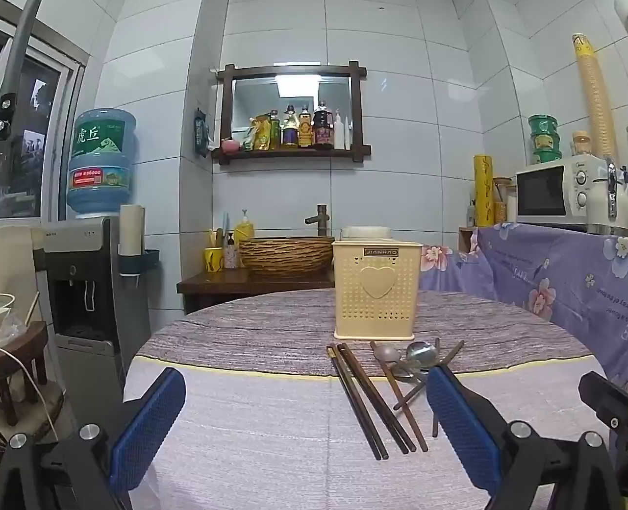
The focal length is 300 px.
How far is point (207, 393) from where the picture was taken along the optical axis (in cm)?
29.7

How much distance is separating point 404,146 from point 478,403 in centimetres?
156.2

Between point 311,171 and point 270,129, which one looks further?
point 311,171

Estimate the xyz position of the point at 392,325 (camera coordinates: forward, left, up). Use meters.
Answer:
(0.461, -0.126, -0.111)

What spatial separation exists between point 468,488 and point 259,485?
0.155 meters

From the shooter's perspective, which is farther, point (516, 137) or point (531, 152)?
point (516, 137)

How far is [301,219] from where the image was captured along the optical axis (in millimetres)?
1467

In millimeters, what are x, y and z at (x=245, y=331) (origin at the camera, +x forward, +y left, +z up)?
(504, 120, -133)

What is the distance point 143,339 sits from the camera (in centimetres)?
100.7

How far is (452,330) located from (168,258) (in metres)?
0.998

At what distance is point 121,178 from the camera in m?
0.904

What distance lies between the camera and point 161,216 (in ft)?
3.441

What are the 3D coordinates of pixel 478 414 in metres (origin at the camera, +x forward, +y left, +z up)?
(0.070, -0.049, -0.046)

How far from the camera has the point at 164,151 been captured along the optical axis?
1.029m

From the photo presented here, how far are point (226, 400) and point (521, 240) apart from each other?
112.9cm

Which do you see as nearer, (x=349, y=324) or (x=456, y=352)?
(x=456, y=352)

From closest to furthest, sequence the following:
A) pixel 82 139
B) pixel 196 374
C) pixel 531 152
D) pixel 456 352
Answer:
pixel 196 374 → pixel 456 352 → pixel 82 139 → pixel 531 152

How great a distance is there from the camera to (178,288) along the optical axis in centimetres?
100.6

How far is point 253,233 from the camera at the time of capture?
56.80 inches

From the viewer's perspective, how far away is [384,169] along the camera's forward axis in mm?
1457

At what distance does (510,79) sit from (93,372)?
2219 millimetres

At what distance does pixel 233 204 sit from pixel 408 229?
0.886 meters

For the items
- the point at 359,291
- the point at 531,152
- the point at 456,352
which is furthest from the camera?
the point at 531,152
